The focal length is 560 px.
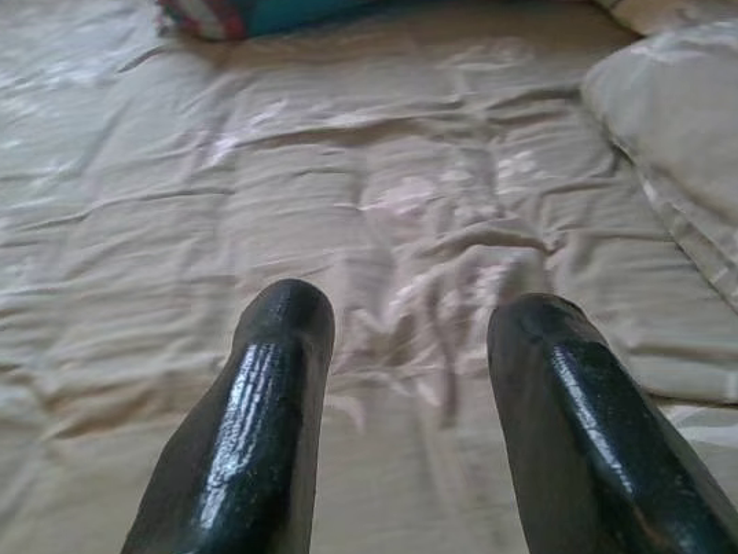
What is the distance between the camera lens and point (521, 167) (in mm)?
591

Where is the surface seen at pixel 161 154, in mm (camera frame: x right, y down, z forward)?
(-234, -138, 625)

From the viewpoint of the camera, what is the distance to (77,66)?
0.785 metres

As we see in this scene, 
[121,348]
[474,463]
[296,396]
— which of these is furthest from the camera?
[121,348]

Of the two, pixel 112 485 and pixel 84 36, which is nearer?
pixel 112 485

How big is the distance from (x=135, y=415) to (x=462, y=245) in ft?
0.992

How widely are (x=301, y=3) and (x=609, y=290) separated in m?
0.607

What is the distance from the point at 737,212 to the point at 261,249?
1.280ft

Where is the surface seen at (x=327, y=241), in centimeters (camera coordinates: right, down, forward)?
(-3.8, -3.3, 51.8)

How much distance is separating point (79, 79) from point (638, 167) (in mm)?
717

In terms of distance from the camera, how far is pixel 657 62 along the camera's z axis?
51.8 centimetres

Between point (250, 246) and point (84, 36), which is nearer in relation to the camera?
point (250, 246)

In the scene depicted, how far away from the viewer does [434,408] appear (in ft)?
1.250

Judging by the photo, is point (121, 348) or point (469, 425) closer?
point (469, 425)

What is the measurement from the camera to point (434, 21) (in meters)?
0.835

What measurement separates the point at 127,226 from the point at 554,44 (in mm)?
612

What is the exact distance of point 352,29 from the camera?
0.833 m

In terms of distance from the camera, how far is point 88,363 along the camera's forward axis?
0.422 metres

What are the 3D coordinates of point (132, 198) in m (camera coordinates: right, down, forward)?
(-0.243, -0.081, 0.570)

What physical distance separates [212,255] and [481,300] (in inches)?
9.69

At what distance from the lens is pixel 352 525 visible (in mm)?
327

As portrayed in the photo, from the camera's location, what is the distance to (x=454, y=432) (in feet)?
1.206

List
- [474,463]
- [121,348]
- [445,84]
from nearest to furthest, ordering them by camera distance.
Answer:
[474,463] → [121,348] → [445,84]
